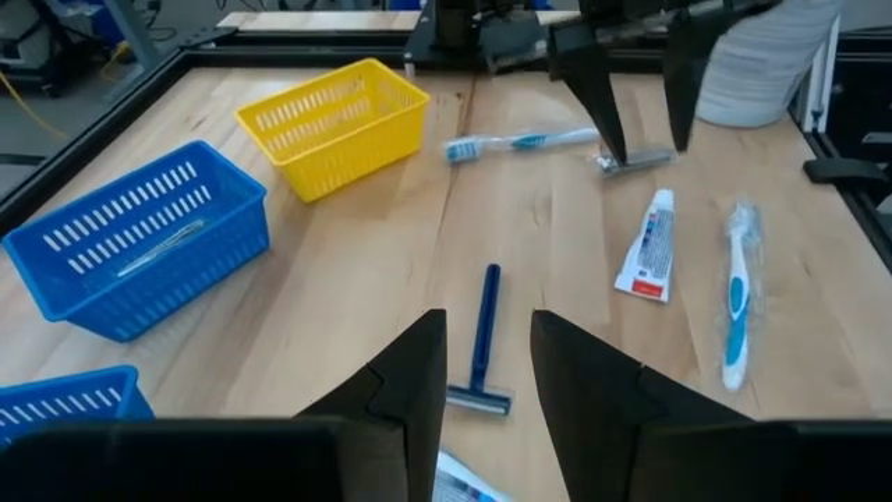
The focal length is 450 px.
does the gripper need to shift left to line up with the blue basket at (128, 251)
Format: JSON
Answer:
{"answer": true}
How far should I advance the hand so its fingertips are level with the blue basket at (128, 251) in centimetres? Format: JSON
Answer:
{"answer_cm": 25.5}
